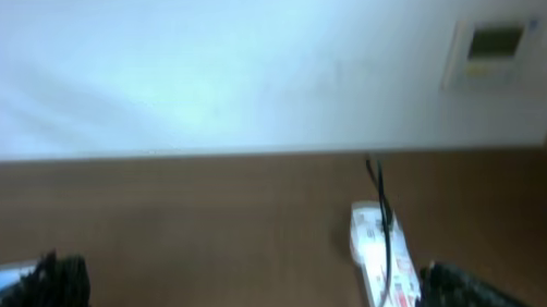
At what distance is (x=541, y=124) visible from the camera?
706 mm

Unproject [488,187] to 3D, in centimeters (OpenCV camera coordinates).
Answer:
(38.1, 6.1, 63.8)

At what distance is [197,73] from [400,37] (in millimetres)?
352

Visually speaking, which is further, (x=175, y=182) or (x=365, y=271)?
(x=175, y=182)

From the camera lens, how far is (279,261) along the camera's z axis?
520 millimetres

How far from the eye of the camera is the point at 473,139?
2.382 ft

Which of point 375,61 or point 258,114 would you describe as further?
point 258,114

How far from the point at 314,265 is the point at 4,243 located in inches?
19.30

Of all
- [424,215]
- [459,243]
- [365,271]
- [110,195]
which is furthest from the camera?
[110,195]

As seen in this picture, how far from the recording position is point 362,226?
1.616ft

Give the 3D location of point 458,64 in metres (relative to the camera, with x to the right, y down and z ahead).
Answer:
(0.318, -0.153, 0.615)

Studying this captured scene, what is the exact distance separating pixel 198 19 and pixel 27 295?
55.8 centimetres

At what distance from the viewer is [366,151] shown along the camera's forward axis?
2.396 ft

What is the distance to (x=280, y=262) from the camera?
0.518m

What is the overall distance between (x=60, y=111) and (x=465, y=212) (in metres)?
0.751

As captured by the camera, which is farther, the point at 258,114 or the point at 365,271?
the point at 258,114

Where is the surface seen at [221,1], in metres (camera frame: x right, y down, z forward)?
(-0.082, -0.240, 0.550)

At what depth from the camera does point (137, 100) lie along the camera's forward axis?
65.3cm

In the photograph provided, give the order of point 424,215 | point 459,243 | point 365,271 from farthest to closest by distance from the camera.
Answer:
1. point 424,215
2. point 459,243
3. point 365,271

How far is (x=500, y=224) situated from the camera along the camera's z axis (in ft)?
1.865

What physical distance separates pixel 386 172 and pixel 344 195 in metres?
0.106

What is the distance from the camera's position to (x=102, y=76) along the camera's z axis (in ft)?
2.039

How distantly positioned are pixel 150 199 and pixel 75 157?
0.776 ft
